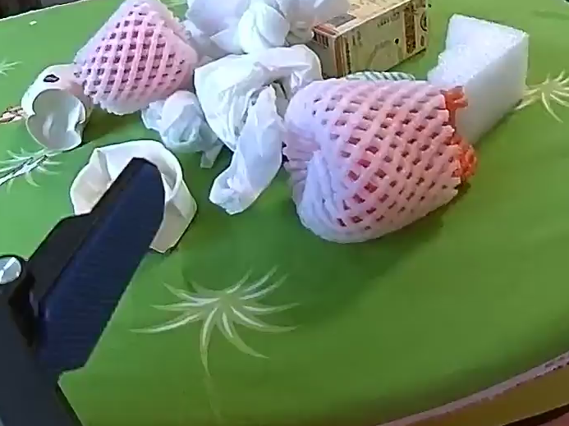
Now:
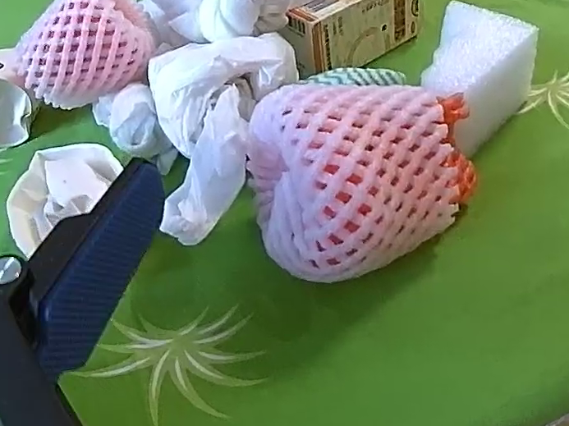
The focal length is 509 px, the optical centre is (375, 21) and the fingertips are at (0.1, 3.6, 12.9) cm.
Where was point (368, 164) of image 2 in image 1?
[383, 138]
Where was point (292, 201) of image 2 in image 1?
[323, 172]
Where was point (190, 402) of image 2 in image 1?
[235, 347]
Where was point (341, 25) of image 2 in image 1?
[360, 38]
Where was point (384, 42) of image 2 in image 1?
[397, 53]
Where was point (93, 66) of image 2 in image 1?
[146, 74]
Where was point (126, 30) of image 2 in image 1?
[175, 44]
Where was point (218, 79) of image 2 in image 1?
[257, 81]
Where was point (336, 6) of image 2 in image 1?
[354, 22]
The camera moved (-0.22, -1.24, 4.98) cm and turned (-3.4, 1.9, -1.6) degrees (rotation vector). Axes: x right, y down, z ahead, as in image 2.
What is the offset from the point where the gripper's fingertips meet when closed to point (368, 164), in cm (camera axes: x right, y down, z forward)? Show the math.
Match in image 1: (383, 138)
Lens distortion: small
Corrected for the turn = (383, 138) rotated by (3.4, -1.9, 1.6) degrees = (363, 107)
Parallax in y = 107 − 164 = -57 px
Pixels from centre = 107 − 21 = 86 px
Depth = (focal length × move down − pixels from centre × move ahead) / parallax = (509 × (-1.24) − 86 × 4.98) / (-57) = (-631.16 − 428.28) / (-57) = -1059.44 / (-57) = 18.6 cm
Right of the camera ≈ -0.3 cm
Down from the camera ≈ 5.4 cm
Offset = (right, down, depth) − fingertips = (-0.3, 5.4, 18.6) − (0.1, 3.6, 12.9) = (-0.4, 1.8, 5.7) cm
Between the fingers? no
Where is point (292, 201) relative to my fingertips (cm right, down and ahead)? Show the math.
Match in image 1: (323, 172)
Lens distortion: small
Corrected for the turn = (323, 172) rotated by (3.4, -1.9, 1.6) degrees = (303, 138)
Parallax in y = 138 − 201 = -63 px
Pixels from centre = 138 − 21 = 117 px
Depth = (focal length × move down − pixels from centre × move ahead) / parallax = (509 × (-1.24) − 117 × 4.98) / (-63) = (-631.16 − 582.66) / (-63) = -1213.82 / (-63) = 19.3 cm
Right of the camera ≈ -3.3 cm
Down from the camera ≈ 7.2 cm
Offset = (right, down, depth) − fingertips = (-3.3, 7.2, 19.3) − (0.1, 3.6, 12.9) = (-3.4, 3.6, 6.4) cm
Between the fingers? no
